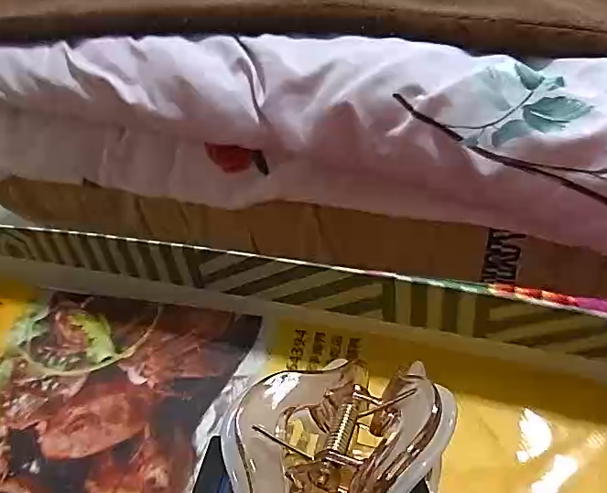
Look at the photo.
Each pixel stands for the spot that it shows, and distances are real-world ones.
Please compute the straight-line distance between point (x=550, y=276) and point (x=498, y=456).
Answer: 12.2 inches
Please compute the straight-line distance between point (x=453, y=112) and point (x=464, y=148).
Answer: 1.1 inches
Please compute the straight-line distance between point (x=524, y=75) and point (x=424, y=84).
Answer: 3.0 inches
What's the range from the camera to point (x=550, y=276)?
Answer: 16.9 inches
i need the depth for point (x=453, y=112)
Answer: 15.4 inches
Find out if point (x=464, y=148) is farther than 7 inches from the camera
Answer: yes
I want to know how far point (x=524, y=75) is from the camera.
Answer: 15.2 inches
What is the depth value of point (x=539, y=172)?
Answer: 14.6 inches
